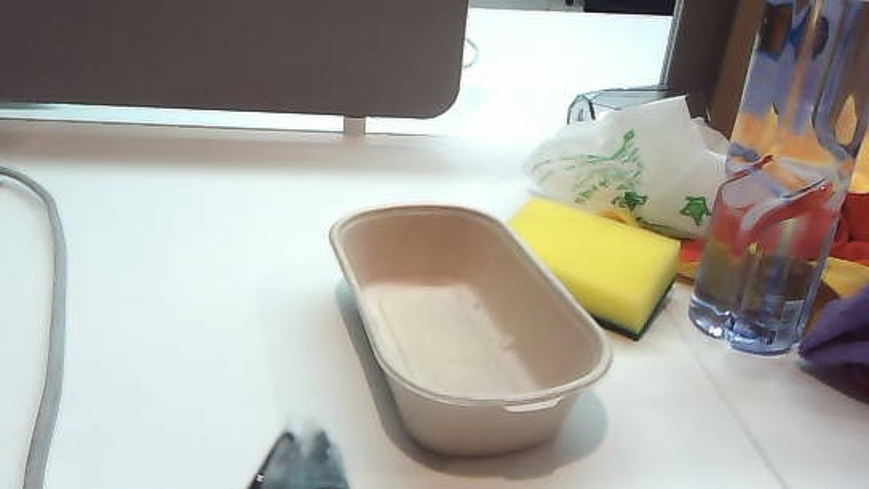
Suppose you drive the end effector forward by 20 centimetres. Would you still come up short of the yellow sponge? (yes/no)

yes

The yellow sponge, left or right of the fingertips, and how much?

15.2 centimetres right, approximately.

